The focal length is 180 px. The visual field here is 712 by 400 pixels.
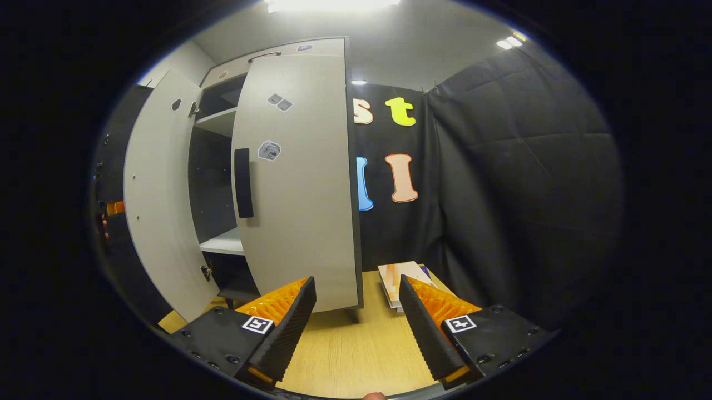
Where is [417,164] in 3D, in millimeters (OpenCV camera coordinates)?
(378, -287, 1051)

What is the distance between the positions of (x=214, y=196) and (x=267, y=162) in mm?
467

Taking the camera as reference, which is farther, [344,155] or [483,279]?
[483,279]

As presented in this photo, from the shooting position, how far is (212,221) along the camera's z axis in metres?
0.52

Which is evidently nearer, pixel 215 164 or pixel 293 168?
pixel 293 168

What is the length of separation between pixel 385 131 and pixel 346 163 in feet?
2.46

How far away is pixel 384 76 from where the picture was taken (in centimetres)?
101.4

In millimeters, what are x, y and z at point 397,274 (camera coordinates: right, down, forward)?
(173, 341, 692)

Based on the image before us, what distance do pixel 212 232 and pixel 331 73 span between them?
0.72m

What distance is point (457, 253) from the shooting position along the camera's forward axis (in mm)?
907

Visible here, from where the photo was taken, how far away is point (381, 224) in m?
1.01

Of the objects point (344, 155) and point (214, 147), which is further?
point (214, 147)

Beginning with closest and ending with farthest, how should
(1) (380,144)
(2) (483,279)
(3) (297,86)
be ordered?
(3) (297,86) → (2) (483,279) → (1) (380,144)

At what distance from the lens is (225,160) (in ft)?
1.93

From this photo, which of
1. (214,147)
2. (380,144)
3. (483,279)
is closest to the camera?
(214,147)

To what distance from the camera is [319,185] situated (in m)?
0.36

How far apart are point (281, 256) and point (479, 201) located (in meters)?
0.90

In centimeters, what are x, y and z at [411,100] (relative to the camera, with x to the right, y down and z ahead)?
(38.7, -84.8, 103.2)

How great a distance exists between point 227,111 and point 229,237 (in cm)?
48.5

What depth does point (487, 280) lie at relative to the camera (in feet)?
2.16

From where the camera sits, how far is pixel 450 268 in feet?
3.08

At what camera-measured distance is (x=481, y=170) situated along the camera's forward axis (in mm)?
720

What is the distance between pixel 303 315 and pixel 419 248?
1105 millimetres
